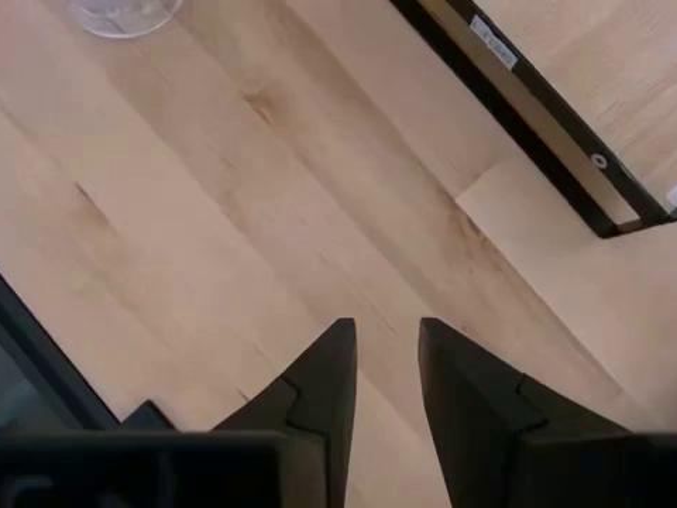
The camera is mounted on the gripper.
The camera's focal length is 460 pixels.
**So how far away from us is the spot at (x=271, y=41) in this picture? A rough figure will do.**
The distance from the camera to the spot at (x=271, y=41) is 0.24 meters.

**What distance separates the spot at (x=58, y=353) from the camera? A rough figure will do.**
The spot at (x=58, y=353) lies at roughly 0.23 meters from the camera.

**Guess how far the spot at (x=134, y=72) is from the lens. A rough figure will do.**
The camera sees the spot at (x=134, y=72) at a depth of 0.24 meters.

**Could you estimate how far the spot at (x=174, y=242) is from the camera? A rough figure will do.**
From the lens, the spot at (x=174, y=242) is about 0.23 meters away.

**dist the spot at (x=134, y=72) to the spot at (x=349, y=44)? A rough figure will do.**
The distance separating the spot at (x=134, y=72) and the spot at (x=349, y=44) is roughly 0.11 meters.

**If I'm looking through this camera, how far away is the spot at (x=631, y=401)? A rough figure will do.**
The estimated depth of the spot at (x=631, y=401) from the camera is 0.22 meters.

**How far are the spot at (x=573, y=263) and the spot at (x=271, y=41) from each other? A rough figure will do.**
Straight-line distance, the spot at (x=573, y=263) to the spot at (x=271, y=41): 0.19 meters.

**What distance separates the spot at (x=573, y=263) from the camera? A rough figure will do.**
The spot at (x=573, y=263) is at a depth of 0.23 meters.

